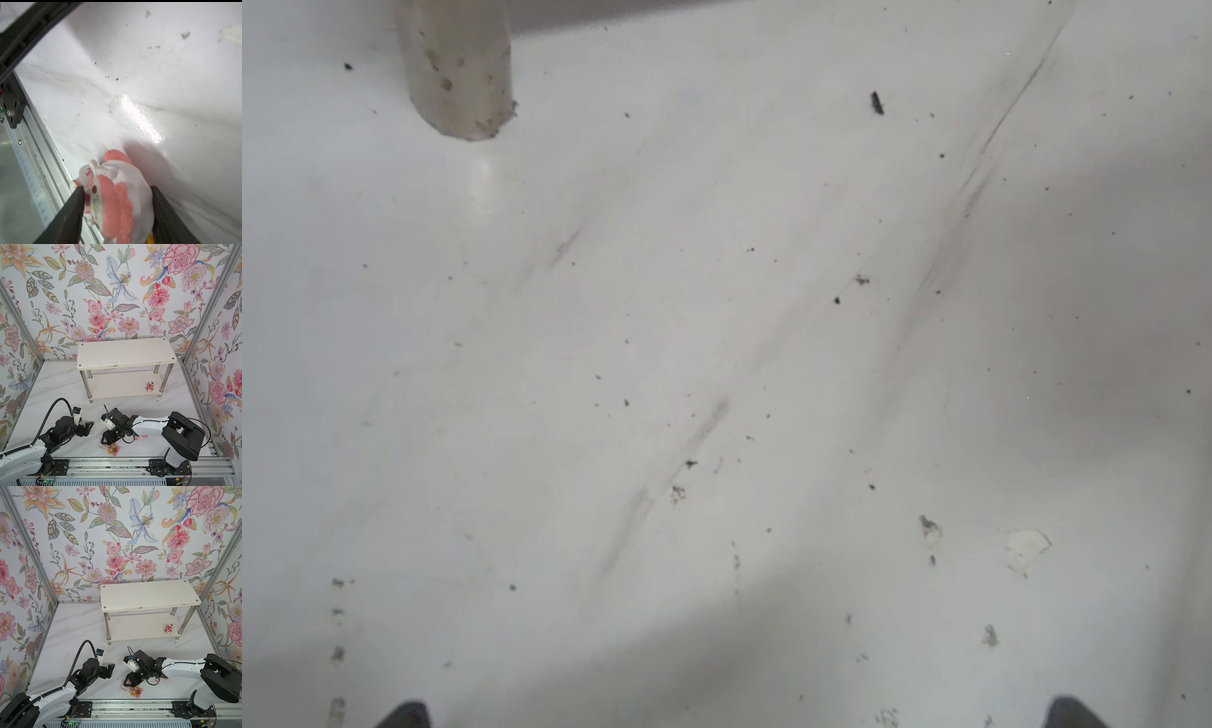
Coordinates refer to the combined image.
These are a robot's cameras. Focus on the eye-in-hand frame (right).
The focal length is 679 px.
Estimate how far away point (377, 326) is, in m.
0.143
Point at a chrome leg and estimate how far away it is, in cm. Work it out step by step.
Position in the image: (455, 51)
Opposite edges: (402, 59), (511, 52)
Size in pixels = sqrt((511 - 402)^2 + (59 - 52)^2) = 109 px
Physical size ≈ 2.3 cm
Depth = focal length * physical size / size in pixels = 679 * 2.3 / 109 = 14.3 cm
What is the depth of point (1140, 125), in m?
0.245
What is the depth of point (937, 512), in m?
0.159
